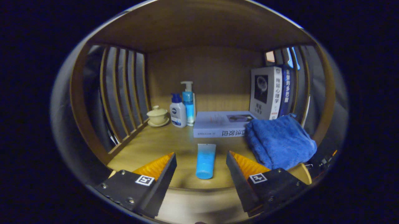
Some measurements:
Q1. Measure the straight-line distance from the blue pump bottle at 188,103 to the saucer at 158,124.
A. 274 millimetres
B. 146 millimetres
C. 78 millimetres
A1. B. 146 millimetres

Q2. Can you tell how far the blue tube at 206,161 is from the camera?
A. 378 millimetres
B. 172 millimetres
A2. B. 172 millimetres

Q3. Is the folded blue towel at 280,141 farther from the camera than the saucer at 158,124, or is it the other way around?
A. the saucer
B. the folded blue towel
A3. A. the saucer

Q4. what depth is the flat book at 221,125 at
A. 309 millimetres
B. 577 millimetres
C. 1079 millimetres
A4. A. 309 millimetres

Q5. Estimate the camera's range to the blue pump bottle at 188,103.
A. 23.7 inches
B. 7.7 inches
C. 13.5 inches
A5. C. 13.5 inches

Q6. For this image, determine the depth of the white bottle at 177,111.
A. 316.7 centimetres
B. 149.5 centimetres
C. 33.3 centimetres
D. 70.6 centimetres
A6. C. 33.3 centimetres

